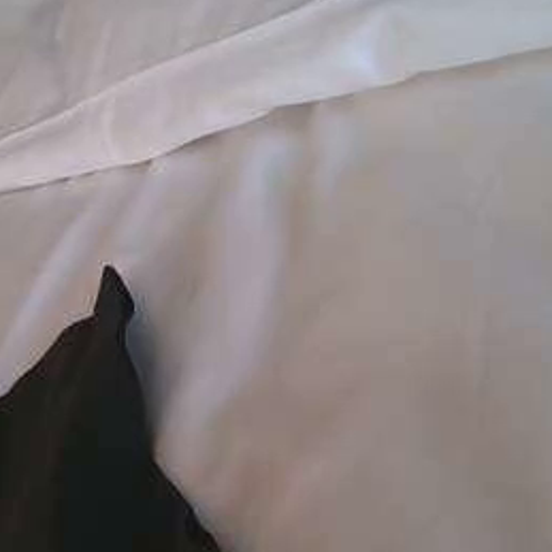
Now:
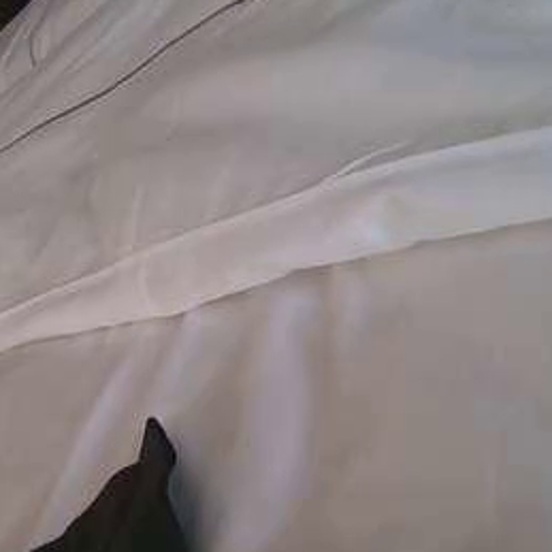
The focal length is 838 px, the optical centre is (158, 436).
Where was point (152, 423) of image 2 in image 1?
[109, 272]
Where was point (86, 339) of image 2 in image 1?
[44, 191]
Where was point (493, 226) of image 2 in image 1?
[500, 54]
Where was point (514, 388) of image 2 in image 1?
[509, 232]
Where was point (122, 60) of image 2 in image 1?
out of view
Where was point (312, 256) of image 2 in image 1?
[295, 91]
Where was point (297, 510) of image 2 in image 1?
[261, 363]
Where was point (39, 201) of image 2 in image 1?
[0, 41]
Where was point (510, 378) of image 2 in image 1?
[505, 220]
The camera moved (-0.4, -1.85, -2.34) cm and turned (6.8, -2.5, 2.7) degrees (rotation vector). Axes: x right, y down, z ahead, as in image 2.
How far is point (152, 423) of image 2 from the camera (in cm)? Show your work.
Match in image 1: (109, 272)
Lens distortion: small
With the camera's turn undone = (109, 272) rotated by (-6.8, 2.5, -2.7) degrees = (141, 375)
Disparity in y = 375 - 423 = -48 px
Pixels from centre = 375 - 436 = -61 px
Depth = (focal length * move down - pixels from centre * move ahead) / disparity = (838 * (-1.85) - (-61) * (-2.34)) / (-48) = (-1550.3 - 142.74) / (-48) = -1693.04 / (-48) = 35.3 cm
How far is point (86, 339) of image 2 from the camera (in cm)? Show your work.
Match in image 1: (44, 191)
Lens distortion: small
With the camera's turn undone = (44, 191) rotated by (-6.8, 2.5, -2.7) degrees = (75, 301)
Disparity in y = 301 - 339 = -38 px
Pixels from centre = 301 - 436 = -135 px
Depth = (focal length * move down - pixels from centre * move ahead) / disparity = (838 * (-1.85) - (-135) * (-2.34)) / (-38) = (-1550.3 - 315.9) / (-38) = -1866.2 / (-38) = 49.1 cm
